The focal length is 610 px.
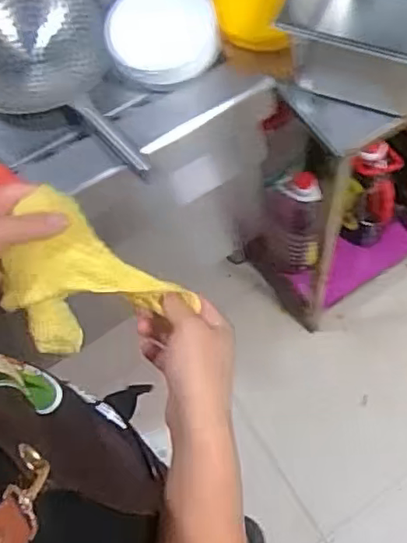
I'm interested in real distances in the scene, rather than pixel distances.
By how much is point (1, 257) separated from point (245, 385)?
121.0 cm

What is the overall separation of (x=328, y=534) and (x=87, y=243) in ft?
3.730

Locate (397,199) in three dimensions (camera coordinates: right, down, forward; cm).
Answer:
(49.8, -18.4, 151.9)

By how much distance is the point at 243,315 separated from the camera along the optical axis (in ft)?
5.486

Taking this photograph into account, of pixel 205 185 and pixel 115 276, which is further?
pixel 205 185

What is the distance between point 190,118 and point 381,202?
700 mm

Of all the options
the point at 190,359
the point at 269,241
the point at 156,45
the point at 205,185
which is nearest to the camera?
the point at 190,359

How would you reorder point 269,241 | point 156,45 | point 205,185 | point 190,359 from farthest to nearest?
point 269,241, point 205,185, point 156,45, point 190,359

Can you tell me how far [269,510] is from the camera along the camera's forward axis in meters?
1.421

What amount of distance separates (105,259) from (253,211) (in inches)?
39.84

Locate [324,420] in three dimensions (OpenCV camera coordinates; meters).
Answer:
(0.315, 0.385, 1.585)

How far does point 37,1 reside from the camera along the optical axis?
41.03 inches

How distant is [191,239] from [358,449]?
2.242ft

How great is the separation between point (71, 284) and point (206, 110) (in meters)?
0.532

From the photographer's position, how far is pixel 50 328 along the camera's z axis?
0.552m

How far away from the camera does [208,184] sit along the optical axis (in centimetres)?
117.9

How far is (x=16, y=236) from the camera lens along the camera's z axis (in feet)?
1.654

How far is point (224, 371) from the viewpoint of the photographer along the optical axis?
488 mm

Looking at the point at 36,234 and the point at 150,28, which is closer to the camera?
the point at 36,234

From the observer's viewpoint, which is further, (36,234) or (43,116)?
(43,116)

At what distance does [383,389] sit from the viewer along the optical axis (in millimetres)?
1553

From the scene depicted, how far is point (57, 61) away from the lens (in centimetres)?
105.5

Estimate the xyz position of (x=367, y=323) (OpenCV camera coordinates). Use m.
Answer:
(0.434, 0.137, 1.584)
